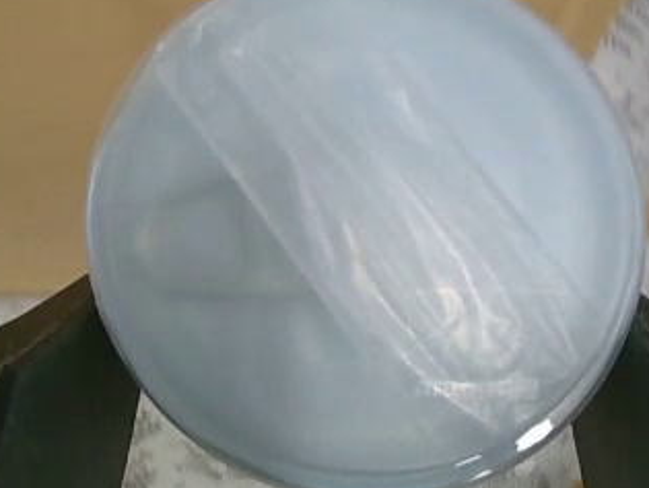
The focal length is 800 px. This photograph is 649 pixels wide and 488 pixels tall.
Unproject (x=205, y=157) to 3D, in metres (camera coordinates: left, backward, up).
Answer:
(0.016, -0.109, 0.012)

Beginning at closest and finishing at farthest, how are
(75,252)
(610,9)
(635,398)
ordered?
(635,398), (610,9), (75,252)

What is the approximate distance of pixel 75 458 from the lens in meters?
0.115

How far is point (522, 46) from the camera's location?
11.1 cm

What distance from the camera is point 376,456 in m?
0.103

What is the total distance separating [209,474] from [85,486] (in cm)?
26.0

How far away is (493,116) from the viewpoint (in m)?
0.109

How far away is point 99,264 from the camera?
0.365ft

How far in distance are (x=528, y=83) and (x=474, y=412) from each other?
0.046 meters

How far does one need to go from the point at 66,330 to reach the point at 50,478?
19mm

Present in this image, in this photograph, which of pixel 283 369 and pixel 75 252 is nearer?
pixel 283 369

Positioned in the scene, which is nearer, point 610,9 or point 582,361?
point 582,361

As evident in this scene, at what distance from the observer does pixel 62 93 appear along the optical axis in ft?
0.839

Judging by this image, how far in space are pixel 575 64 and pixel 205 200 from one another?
5.6 cm

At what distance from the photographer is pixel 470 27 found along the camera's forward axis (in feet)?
0.367

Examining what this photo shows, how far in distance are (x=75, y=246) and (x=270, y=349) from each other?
26.5 centimetres

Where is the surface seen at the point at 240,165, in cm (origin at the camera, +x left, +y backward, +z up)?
(1.1, -10.9, 1.1)

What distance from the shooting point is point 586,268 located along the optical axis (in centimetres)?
10.6

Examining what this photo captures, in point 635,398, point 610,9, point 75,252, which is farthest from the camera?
point 75,252

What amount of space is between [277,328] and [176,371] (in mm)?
14

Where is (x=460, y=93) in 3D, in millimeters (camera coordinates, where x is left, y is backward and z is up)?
(-19, -110, 21)

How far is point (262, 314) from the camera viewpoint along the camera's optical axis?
0.346 feet
